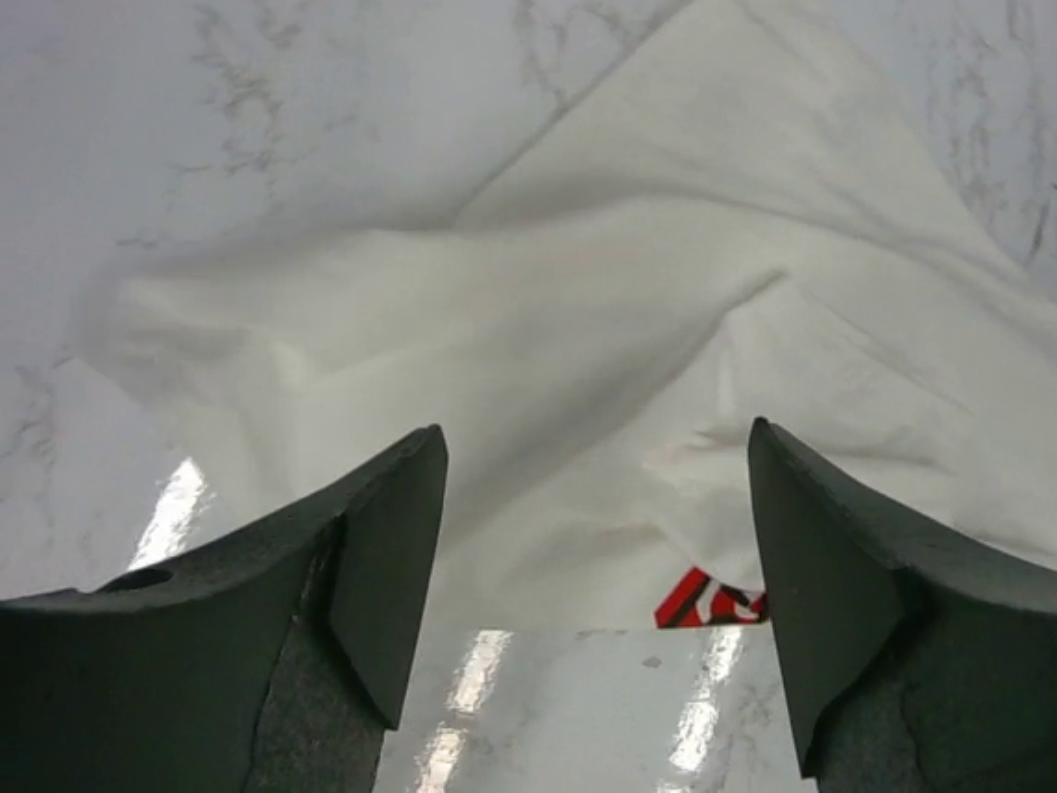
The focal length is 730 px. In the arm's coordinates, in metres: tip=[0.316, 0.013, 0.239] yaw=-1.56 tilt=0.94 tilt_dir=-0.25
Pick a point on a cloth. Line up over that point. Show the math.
Cloth: pixel (732, 243)
Going straight down, the gripper lands at: (449, 396)
Offset right in the image ≈ 0.161 m
Offset up in the image ≈ 0.085 m
Image right, in the arm's axes = (cos(yaw), sin(yaw)) = (cos(-1.56), sin(-1.56)) = (0.011, -1.000)
Image up, in the arm's axes = (-sin(yaw), cos(yaw)) = (1.000, 0.011)
Move = offset right · image right + offset up · image up = 0.161 · (0.011, -1.000) + 0.085 · (1.000, 0.011) = (0.087, -0.160) m
New position = tip + move = (0.316, 0.013) + (0.087, -0.160) = (0.403, -0.147) m
Distance to move = √(0.087² + (-0.160)²) = 0.182 m
Lined up already (within 0.02 m)? 0.182 ≥ 0.02, so no
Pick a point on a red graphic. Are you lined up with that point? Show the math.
Red graphic: pixel (699, 599)
Going straight down, the gripper lands at: (449, 396)
Offset right in the image ≈ 0.142 m
Offset up in the image ≈ -0.120 m
Image right, in the arm's axes = (cos(yaw), sin(yaw)) = (cos(-1.56), sin(-1.56)) = (0.011, -1.000)
Image up, in the arm's axes = (-sin(yaw), cos(yaw)) = (1.000, 0.011)
Move = offset right · image right + offset up · image up = 0.142 · (0.011, -1.000) + (-0.120) · (1.000, 0.011) = (-0.118, -0.143) m
New position = tip + move = (0.316, 0.013) + (-0.118, -0.143) = (0.198, -0.130) m
Distance to move = √((-0.118)² + (-0.143)²) = 0.185 m
Lined up (within 0.02 m)? 0.185 ≥ 0.02, so no
